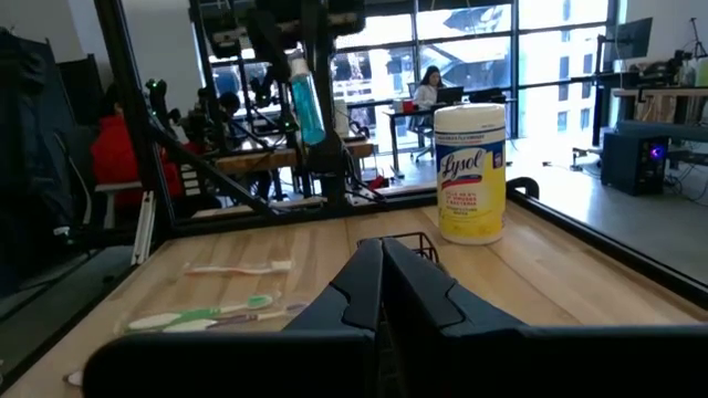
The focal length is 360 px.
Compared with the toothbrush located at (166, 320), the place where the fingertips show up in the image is higher.
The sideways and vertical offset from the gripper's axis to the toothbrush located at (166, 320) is 24.4 cm to the left and 24.9 cm down.
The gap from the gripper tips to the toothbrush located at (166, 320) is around 44.1 cm.
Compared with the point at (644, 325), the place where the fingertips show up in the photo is higher.
